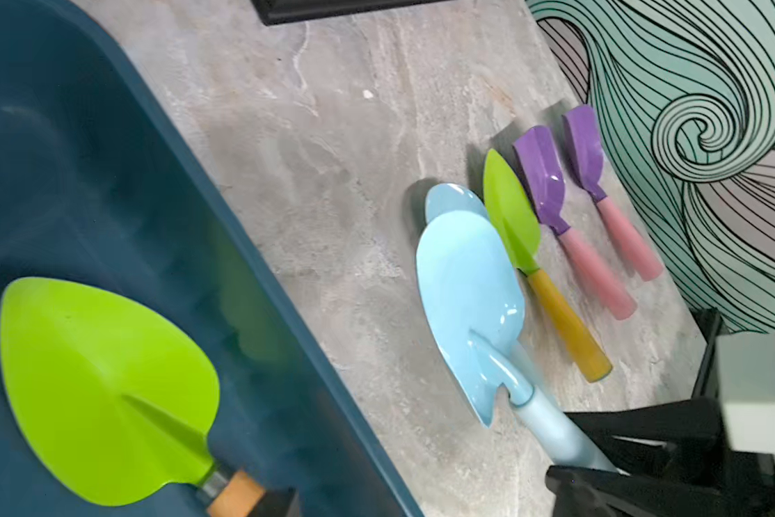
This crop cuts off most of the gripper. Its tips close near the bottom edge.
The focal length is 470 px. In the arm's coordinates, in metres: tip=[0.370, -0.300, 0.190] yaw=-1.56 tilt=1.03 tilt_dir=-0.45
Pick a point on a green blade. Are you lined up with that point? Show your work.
Green blade: pixel (513, 220)
Spot straight below the gripper: (218, 476)
Gap right in the image ≈ 0.225 m
Gap up in the image ≈ 0.187 m
Image right, in the arm's axes = (cos(yaw), sin(yaw)) = (cos(-1.56), sin(-1.56)) = (0.011, -1.000)
Image up, in the arm's axes = (-sin(yaw), cos(yaw)) = (1.000, 0.011)
Move = gap right × image right + gap up × image up = 0.225 × (0.011, -1.000) + 0.187 × (1.000, 0.011) = (0.189, -0.223) m
Goal = tip + move = (0.370, -0.300) + (0.189, -0.223) = (0.559, -0.523) m
Length of the move = √(0.189² + (-0.223)²) = 0.292 m
Lined up (within 0.02 m)? 0.292 ≥ 0.02, so no
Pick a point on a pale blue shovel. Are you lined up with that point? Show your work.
Pale blue shovel: pixel (472, 296)
Spot straight below the gripper: (218, 476)
Gap right in the image ≈ 0.080 m
Gap up in the image ≈ 0.072 m
Image right, in the arm's axes = (cos(yaw), sin(yaw)) = (cos(-1.56), sin(-1.56)) = (0.011, -1.000)
Image up, in the arm's axes = (-sin(yaw), cos(yaw)) = (1.000, 0.011)
Move = gap right × image right + gap up × image up = 0.080 × (0.011, -1.000) + 0.072 × (1.000, 0.011) = (0.073, -0.079) m
Goal = tip + move = (0.370, -0.300) + (0.073, -0.079) = (0.443, -0.379) m
Length of the move = √(0.073² + (-0.079)²) = 0.108 m
Lined up (within 0.02 m)? 0.108 ≥ 0.02, so no
